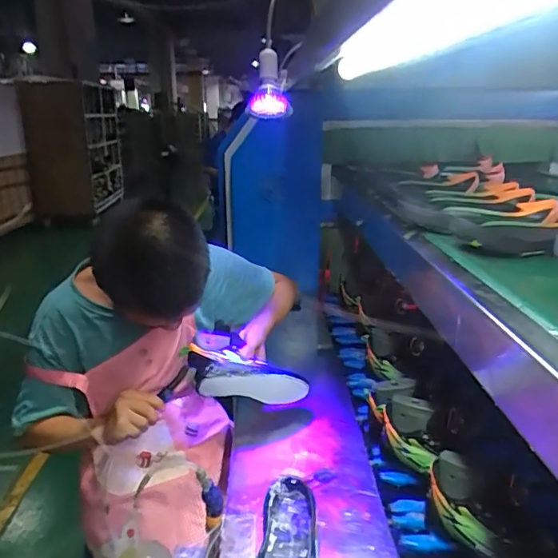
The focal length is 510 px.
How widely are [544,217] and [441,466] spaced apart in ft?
1.426

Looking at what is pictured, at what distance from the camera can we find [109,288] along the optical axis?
0.812 metres

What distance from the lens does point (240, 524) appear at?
2.480ft

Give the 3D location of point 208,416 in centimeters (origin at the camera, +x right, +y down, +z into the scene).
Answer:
(-15.9, 30.7, 114.2)

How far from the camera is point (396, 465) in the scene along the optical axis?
92.0 centimetres

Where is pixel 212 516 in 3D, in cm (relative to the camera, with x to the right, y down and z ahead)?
(-9.7, 34.5, 74.1)

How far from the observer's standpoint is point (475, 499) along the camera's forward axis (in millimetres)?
733

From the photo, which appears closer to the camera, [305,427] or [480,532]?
[480,532]

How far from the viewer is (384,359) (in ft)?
3.903

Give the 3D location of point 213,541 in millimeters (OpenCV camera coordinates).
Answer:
(-99, 393, 762)

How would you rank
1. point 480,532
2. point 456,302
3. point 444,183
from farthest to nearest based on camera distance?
1. point 444,183
2. point 480,532
3. point 456,302

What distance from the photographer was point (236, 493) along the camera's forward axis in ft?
2.704

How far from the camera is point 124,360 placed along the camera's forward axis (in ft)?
3.259

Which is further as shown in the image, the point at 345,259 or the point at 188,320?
the point at 345,259

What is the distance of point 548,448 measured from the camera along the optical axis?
1.351 ft

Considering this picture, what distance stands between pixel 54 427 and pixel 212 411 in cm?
34.1

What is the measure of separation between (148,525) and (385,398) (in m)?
0.508

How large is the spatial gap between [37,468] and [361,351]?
4.995ft

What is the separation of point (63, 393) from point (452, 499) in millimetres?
719

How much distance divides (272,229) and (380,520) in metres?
1.194

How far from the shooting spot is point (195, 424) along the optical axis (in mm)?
1093

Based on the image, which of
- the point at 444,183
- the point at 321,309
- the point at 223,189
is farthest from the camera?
the point at 223,189

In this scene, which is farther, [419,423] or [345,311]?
[345,311]
